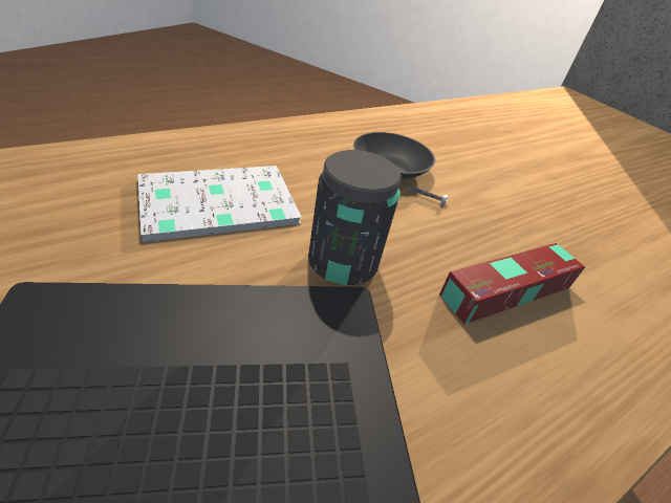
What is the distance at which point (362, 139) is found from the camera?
658 millimetres

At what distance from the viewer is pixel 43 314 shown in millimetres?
350

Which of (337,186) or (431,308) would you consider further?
(431,308)

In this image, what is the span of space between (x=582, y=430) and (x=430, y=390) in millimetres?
135

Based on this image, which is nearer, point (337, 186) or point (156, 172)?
point (337, 186)

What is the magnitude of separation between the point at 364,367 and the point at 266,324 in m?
0.097

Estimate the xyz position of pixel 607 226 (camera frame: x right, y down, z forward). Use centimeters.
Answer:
(41.3, -3.7, 61.7)

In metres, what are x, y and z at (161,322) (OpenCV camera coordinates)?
(-0.154, 0.063, 0.362)

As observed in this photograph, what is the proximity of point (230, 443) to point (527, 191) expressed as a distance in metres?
0.589

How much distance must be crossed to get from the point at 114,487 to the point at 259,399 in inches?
4.22

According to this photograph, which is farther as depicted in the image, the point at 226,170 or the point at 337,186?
the point at 226,170

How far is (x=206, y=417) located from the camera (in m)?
0.304

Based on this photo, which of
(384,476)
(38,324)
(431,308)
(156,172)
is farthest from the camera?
(156,172)

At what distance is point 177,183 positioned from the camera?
20.58 inches

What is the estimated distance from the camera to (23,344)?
1.074ft

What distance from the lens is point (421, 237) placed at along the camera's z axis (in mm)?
530

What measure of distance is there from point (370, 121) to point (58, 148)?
1.687 ft

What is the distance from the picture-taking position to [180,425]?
0.977ft

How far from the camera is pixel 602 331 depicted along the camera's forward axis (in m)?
0.449

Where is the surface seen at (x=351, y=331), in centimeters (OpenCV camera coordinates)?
(1.5, 7.6, 38.4)

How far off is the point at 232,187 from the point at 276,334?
0.804 feet

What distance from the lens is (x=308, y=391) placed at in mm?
333

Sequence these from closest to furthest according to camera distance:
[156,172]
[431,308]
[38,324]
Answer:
[38,324], [431,308], [156,172]
